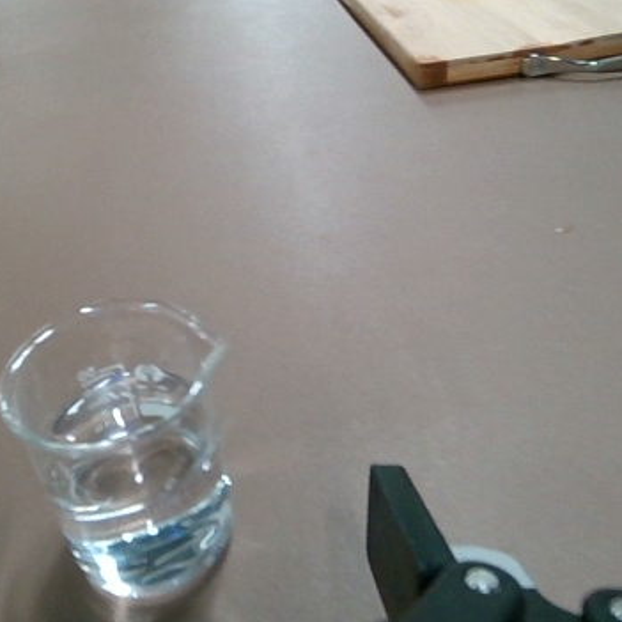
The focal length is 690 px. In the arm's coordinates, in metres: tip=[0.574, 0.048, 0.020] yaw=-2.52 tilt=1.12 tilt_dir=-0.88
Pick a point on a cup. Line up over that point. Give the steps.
Cup: pixel (101, 392)
Going straight down, the gripper lands at: (181, 504)
Error right in the image ≈ -0.026 m
Error up in the image ≈ 0.042 m
Image right, in the arm's axes = (cos(yaw), sin(yaw)) = (cos(-2.52), sin(-2.52)) = (-0.813, -0.582)
Image up, in the arm's axes = (-sin(yaw), cos(yaw)) = (0.582, -0.813)
Move = error right · image right + error up · image up = -0.026 · (-0.813, -0.582) + 0.042 · (0.582, -0.813) = (0.046, -0.019) m
Goal = tip + move = (0.574, 0.048) + (0.046, -0.019) = (0.620, 0.029) m
Distance to move = √(0.046² + (-0.019)²) = 0.050 m
Already lined up (within 0.02 m)? 0.050 ≥ 0.02, so no
